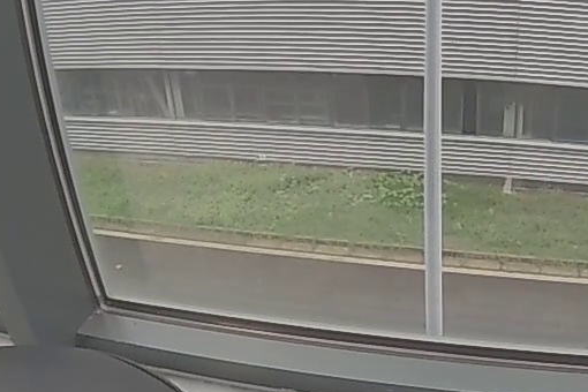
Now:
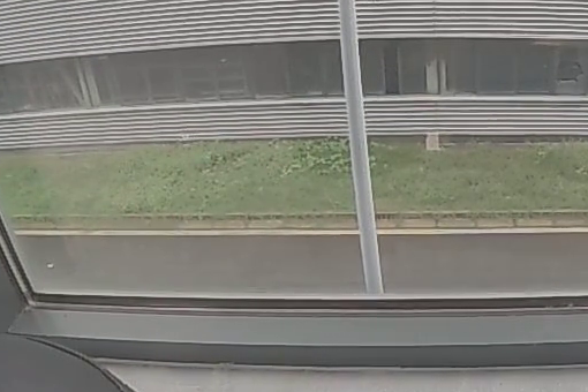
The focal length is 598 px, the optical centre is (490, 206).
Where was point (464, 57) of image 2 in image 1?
[542, 102]
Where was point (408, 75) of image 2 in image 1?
[486, 116]
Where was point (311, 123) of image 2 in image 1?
[387, 156]
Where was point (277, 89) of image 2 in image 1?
[356, 119]
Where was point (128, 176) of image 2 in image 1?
[203, 192]
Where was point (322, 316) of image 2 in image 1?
[379, 348]
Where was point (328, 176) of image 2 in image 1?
[398, 210]
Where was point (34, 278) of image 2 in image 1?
[107, 282]
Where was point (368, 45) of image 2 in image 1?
[450, 83]
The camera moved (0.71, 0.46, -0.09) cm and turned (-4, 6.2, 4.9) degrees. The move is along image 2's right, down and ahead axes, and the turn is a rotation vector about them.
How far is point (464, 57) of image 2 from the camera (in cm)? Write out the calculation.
In image 1: (542, 102)
Lens distortion: small
Corrected for the turn = (542, 102) rotated by (4, -6.2, -4.9) degrees = (467, 57)
Disparity in x = 467 − 464 = 3 px, too small to triangulate
Depth ≈ 68.4 cm
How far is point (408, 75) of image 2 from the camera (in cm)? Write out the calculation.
In image 1: (486, 116)
Lens distortion: small
Corrected for the turn = (486, 116) rotated by (4, -6.2, -4.9) degrees = (411, 75)
Disparity in x = 411 − 408 = 3 px, too small to triangulate
Depth ≈ 69.1 cm
